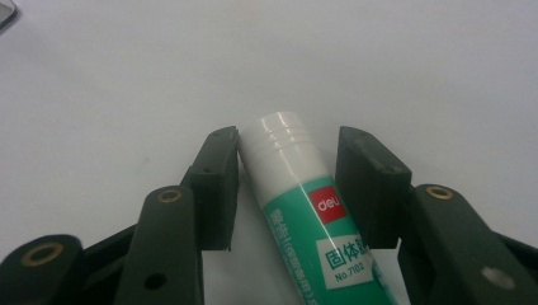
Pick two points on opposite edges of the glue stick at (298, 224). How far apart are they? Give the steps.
Physical span ≈ 2.3 cm
Edges: (274, 237), (343, 203)
Span in the image = √((343 - 274)² + (237 - 203)²) = 77 px
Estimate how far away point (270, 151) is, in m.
0.087
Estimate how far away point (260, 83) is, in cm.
12.9
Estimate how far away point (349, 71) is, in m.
0.133
